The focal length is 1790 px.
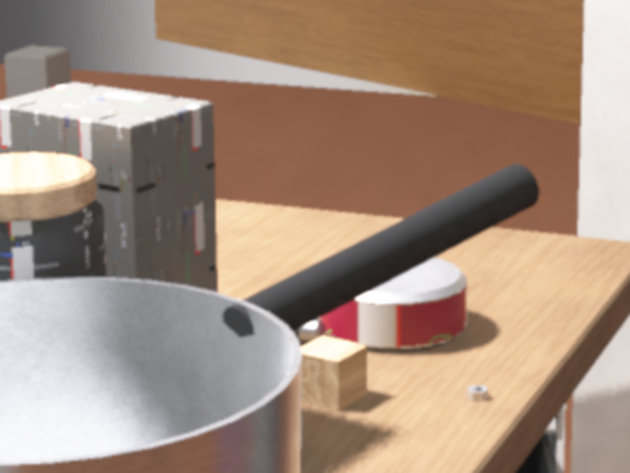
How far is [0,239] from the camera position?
2.547 feet

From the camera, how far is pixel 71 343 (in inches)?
30.79

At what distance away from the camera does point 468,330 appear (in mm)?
1048

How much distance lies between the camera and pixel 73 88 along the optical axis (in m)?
0.912

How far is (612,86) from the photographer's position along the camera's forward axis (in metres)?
2.372

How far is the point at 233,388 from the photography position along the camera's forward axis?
2.475ft
